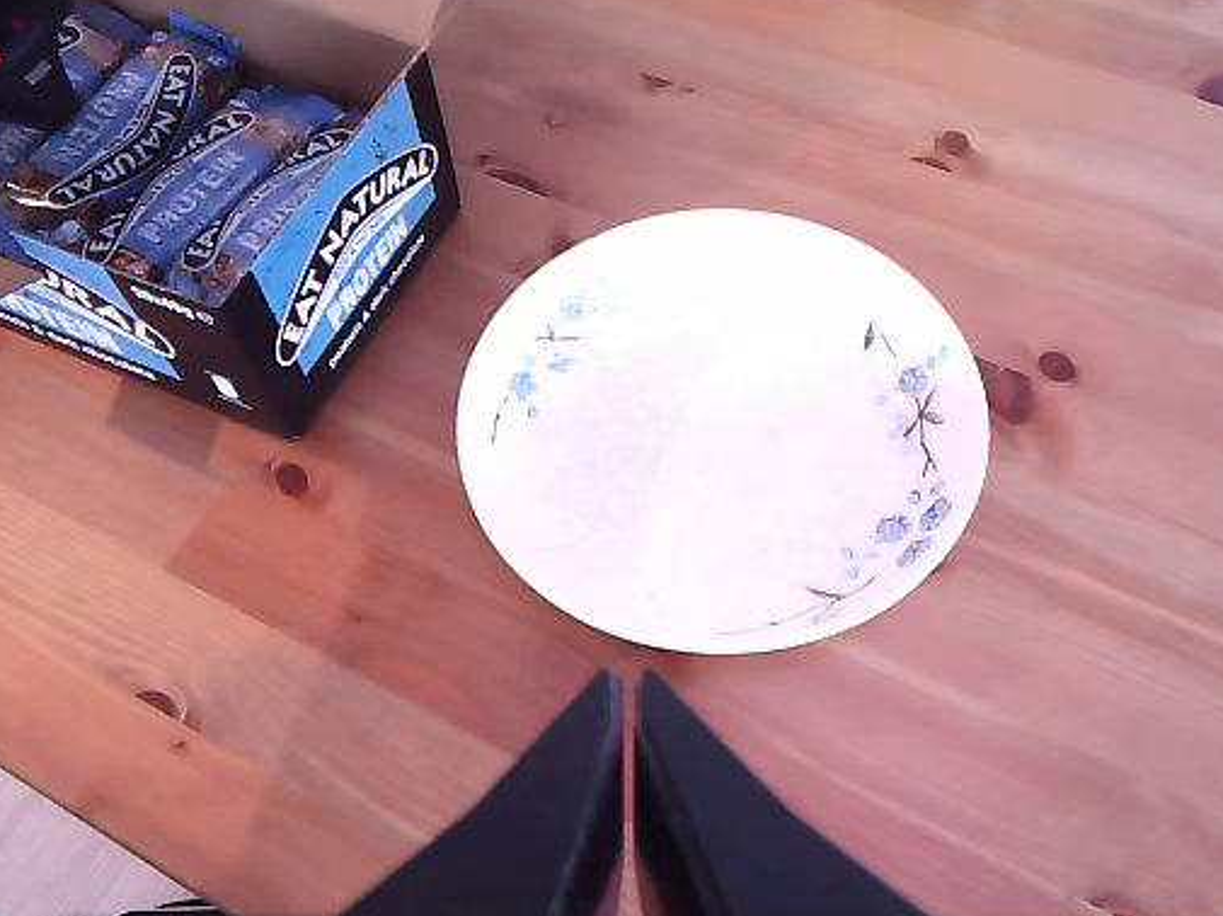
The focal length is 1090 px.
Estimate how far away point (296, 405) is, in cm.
43.6
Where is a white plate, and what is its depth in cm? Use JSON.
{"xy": [725, 432], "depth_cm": 43.1}
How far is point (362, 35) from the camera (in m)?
0.444
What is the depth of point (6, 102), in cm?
43.2
